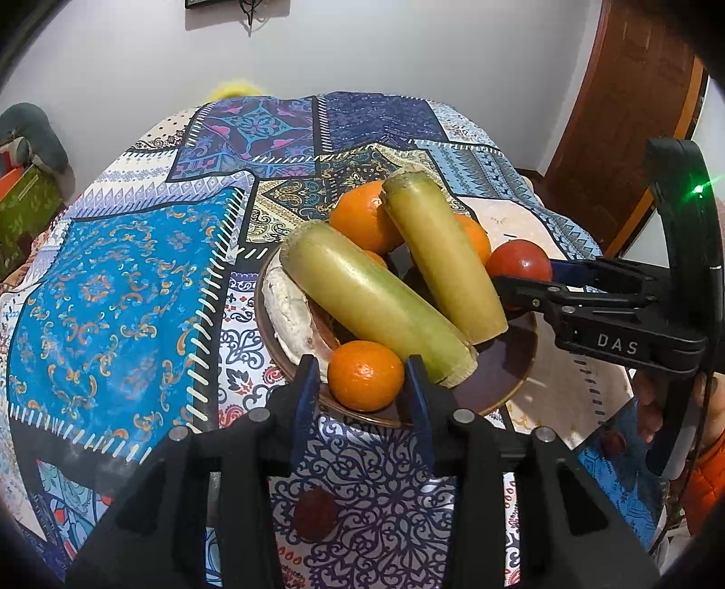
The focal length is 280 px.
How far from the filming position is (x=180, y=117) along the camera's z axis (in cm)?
29.9

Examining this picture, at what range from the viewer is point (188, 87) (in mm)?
719

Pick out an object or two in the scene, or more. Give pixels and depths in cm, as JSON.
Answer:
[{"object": "small orange mandarin", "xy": [365, 375], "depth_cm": 11.0}, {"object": "brown round plate", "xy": [503, 376], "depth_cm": 14.2}]

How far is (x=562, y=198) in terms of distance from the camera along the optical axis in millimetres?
1608

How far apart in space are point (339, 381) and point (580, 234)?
14.12 inches

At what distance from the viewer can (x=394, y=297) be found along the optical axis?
13.1 cm

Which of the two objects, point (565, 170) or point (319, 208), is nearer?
point (319, 208)

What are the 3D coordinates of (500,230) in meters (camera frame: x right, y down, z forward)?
(0.145, -0.065, 0.267)

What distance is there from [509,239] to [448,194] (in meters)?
0.097

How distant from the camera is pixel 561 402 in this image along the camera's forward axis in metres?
0.156

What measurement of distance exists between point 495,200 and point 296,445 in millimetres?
349

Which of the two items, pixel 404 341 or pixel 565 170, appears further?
pixel 565 170

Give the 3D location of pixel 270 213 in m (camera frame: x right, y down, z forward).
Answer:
(-0.092, -0.078, 0.259)

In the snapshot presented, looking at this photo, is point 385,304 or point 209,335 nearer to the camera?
point 385,304

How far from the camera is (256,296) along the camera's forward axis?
0.160 m

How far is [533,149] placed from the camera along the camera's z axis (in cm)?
158.5

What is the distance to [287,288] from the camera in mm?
142

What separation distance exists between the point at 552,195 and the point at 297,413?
2320mm
